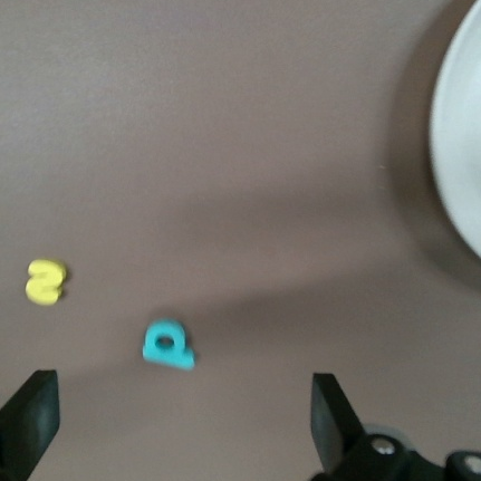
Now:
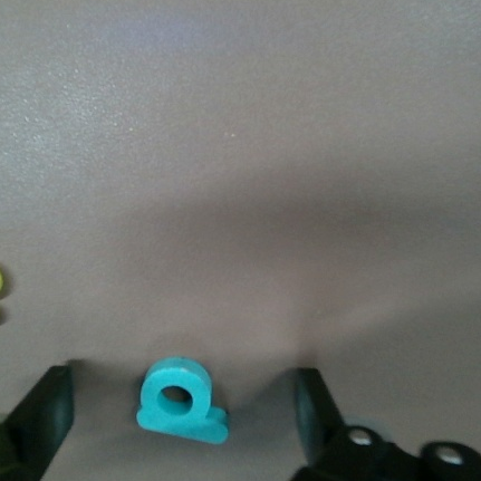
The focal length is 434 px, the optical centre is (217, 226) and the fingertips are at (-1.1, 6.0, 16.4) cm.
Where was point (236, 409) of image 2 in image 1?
[199, 349]
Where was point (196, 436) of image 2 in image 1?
[176, 365]
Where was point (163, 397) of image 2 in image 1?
[157, 340]
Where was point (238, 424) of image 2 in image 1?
[200, 356]
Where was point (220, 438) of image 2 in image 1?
[189, 366]
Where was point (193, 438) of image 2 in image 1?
[174, 366]
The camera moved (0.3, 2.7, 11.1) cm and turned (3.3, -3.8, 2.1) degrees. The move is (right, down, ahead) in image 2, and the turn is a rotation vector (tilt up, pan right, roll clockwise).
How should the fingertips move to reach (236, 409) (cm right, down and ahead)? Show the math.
Same point in image 1: (199, 349)
Lens distortion: small
Without the rotation = (199, 349) rotated by (-3.3, 3.8, -2.1) degrees = (233, 377)
Disparity in y = 377 − 409 = -32 px
Pixels from centre = 377 − 226 = 151 px
Depth = (focal length × move down − pixels from centre × move ahead) / disparity = (434 × 2.7 − 151 × 11.1) / (-32) = (1171.8 − 1676.1) / (-32) = -504.3 / (-32) = 15.8 cm
Right of the camera = (x − centre x) × depth / focal length = (236 − 217) × 15.8 / 434 = 0.7 cm
Down from the camera = (y − centre y) × depth / focal length = (409 − 226) × 15.8 / 434 = 6.7 cm
From the fingertips = (right, down, depth) − fingertips = (0.7, 6.7, 15.8) − (-1.1, 6.0, 16.4) = (1.8, 0.7, -0.6) cm
Would the fingertips close on that exact spot? yes
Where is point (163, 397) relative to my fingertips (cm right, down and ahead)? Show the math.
Same point in image 1: (157, 340)
Lens distortion: small
Without the rotation = (157, 340) rotated by (-3.3, 3.8, -2.1) degrees = (190, 368)
Disparity in y = 368 − 397 = -29 px
Pixels from centre = 368 − 226 = 142 px
Depth = (focal length × move down − pixels from centre × move ahead) / disparity = (434 × 2.7 − 142 × 11.1) / (-29) = (1171.8 − 1576.2) / (-29) = -404.4 / (-29) = 13.9 cm
Right of the camera = (x − centre x) × depth / focal length = (163 − 217) × 13.9 / 434 = -1.7 cm
Down from the camera = (y − centre y) × depth / focal length = (397 − 226) × 13.9 / 434 = 5.5 cm
From the fingertips = (right, down, depth) − fingertips = (-1.7, 5.5, 13.9) − (-1.1, 6.0, 16.4) = (-0.6, -0.5, -2.5) cm
Would the fingertips close on that exact spot? yes
